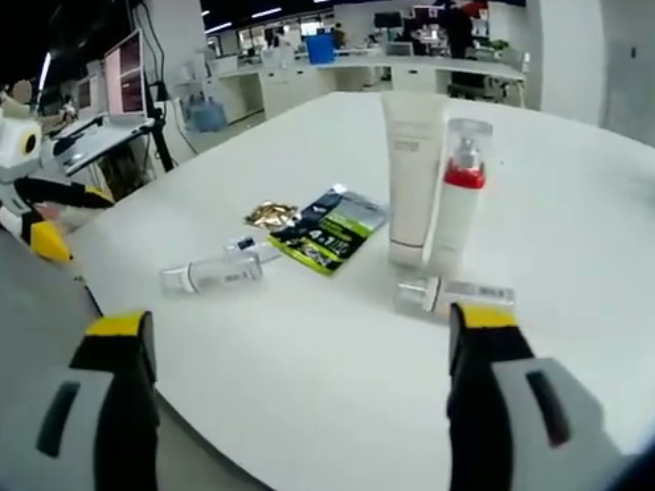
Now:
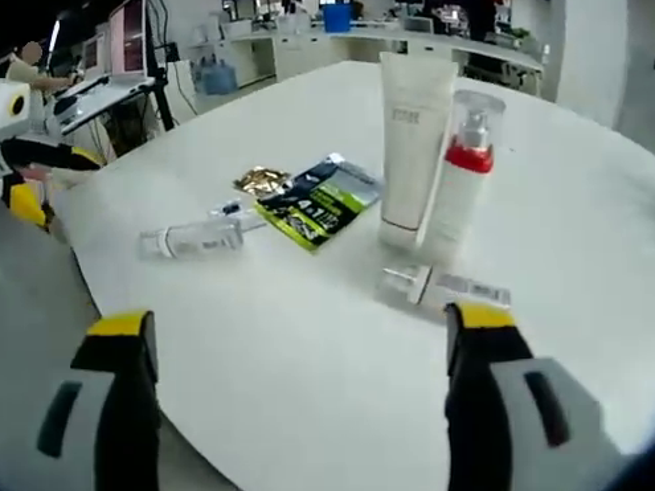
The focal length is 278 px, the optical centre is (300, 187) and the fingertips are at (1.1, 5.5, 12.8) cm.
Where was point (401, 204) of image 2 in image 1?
[407, 225]
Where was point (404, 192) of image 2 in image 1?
[409, 214]
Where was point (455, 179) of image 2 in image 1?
[453, 197]
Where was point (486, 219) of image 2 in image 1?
[485, 226]
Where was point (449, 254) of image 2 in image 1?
[452, 263]
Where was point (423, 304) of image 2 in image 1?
[436, 311]
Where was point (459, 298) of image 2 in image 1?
[464, 300]
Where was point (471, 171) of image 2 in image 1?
[467, 188]
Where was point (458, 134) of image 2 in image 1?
[453, 157]
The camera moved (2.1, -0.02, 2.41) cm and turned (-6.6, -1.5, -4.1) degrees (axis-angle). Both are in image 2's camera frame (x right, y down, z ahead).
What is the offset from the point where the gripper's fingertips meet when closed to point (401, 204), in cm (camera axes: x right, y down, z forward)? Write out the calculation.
Same point in image 1: (407, 225)
Lens distortion: too large to triangulate
Depth ≈ 23.7 cm
Right of the camera ≈ 9.0 cm
Down from the camera ≈ 1.5 cm
From the fingertips = (right, down, depth) - fingertips = (9.0, 1.5, 23.7) - (1.1, 5.5, 12.8) = (7.9, -4.0, 10.9) cm
Between the fingers? no
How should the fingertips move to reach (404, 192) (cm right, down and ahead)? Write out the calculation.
Same point in image 1: (409, 214)
Lens distortion: too large to triangulate
Depth ≈ 23.0 cm
Right of the camera ≈ 9.0 cm
Down from the camera ≈ 0.4 cm
From the fingertips = (right, down, depth) - fingertips = (9.0, 0.4, 23.0) - (1.1, 5.5, 12.8) = (7.9, -5.1, 10.2) cm
Between the fingers? no
